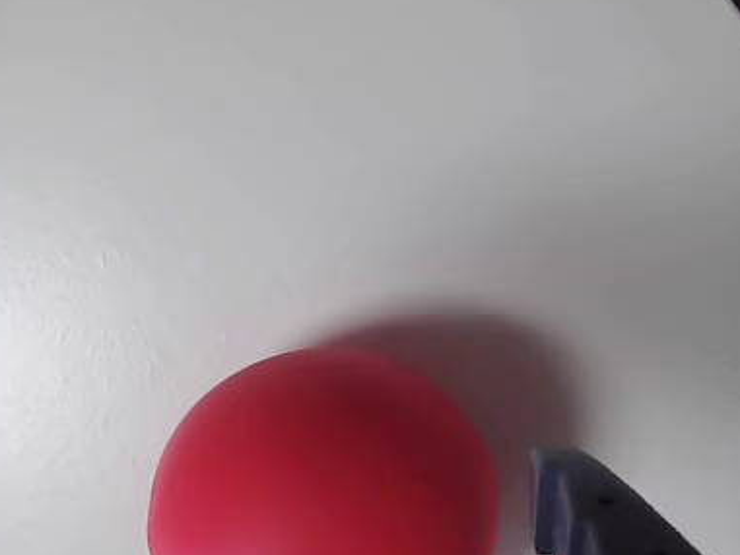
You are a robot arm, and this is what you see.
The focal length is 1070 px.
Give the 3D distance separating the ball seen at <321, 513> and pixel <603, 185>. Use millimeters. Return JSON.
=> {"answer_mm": 84}
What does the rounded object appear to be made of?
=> It appears to be made of plastic or rubber, although the exact material cannot be confirmed.
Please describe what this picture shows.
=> The picture shows a smooth, rounded red object casting a shadow on a pale, slightly shiny surface, with part of a dark object at the lower right.
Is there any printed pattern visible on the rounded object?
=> No, its visible surface appears plain, without any printed pattern.
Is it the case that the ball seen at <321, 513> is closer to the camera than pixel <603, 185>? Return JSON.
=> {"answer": true}
